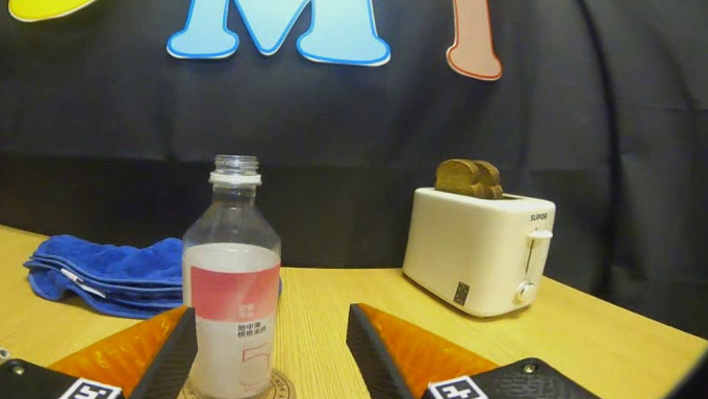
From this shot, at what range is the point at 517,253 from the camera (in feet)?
1.144

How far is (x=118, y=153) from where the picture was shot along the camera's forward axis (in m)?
0.423

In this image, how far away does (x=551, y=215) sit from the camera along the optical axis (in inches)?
14.21

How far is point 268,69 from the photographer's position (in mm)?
457

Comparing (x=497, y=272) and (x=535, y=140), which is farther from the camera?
(x=535, y=140)

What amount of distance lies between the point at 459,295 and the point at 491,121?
365 mm

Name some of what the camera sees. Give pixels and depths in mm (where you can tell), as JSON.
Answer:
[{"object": "white toaster", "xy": [478, 259], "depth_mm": 365}, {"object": "folded blue towel", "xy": [103, 275], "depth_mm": 281}, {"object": "clear water bottle", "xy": [231, 297]}]

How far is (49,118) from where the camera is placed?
1.248ft

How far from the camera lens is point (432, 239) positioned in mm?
450

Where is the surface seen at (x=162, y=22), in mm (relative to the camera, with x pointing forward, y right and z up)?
(406, -295, 329)

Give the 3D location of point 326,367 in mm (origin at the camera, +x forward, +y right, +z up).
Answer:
(260, -14, -167)

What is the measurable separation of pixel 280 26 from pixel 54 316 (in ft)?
1.799

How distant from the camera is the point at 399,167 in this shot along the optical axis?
0.528m

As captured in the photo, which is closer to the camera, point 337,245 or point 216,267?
point 216,267

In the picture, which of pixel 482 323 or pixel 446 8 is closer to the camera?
pixel 482 323

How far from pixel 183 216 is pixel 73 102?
0.302 m

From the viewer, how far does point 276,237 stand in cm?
18.9

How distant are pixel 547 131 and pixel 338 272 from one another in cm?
51.7
